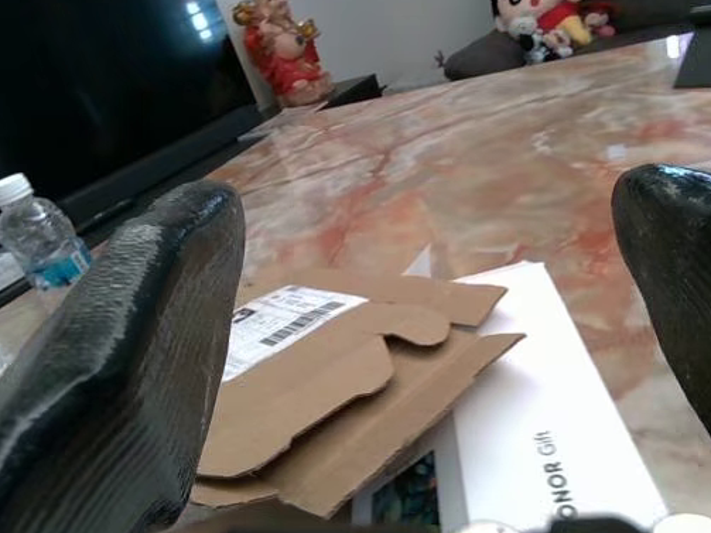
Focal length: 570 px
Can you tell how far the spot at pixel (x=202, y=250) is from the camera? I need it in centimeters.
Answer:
7.5 centimeters
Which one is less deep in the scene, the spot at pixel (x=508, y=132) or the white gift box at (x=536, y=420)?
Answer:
the white gift box at (x=536, y=420)
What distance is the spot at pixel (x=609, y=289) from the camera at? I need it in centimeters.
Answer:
28.9 centimeters
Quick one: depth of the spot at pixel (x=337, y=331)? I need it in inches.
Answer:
11.0 inches
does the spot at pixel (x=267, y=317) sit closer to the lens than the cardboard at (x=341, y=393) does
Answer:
no
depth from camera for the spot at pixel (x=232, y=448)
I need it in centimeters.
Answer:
21.0 centimeters
